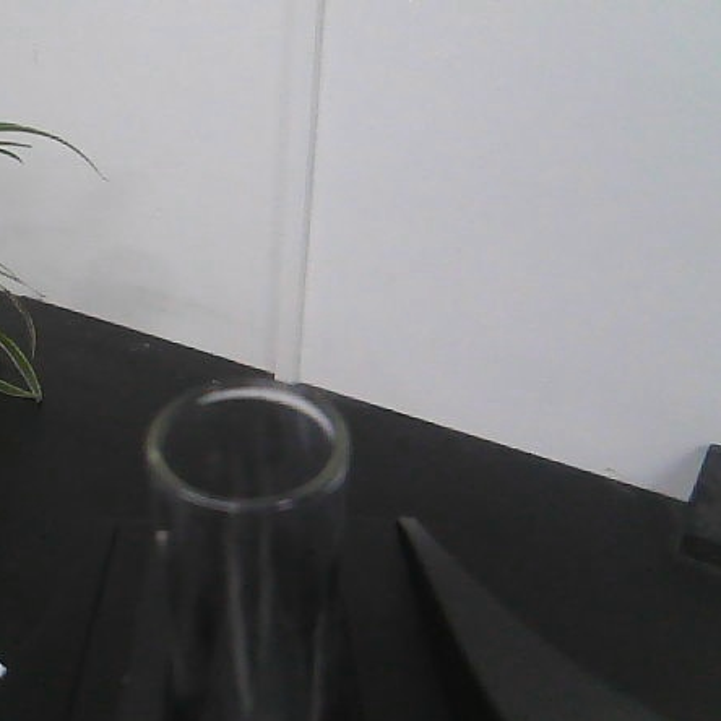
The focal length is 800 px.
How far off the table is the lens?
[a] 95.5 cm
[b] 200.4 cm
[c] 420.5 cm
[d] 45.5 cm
d

